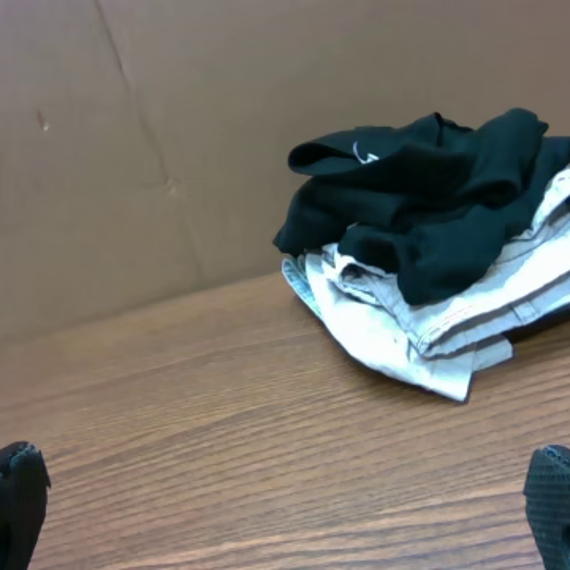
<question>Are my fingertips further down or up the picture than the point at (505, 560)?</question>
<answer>up</answer>
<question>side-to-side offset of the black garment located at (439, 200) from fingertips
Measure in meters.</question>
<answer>right 0.115 meters</answer>
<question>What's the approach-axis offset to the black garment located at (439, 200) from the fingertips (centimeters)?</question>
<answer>roughly 31.1 centimeters</answer>
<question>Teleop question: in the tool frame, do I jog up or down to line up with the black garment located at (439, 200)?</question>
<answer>down</answer>
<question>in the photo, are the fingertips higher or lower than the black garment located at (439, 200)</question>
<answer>lower</answer>
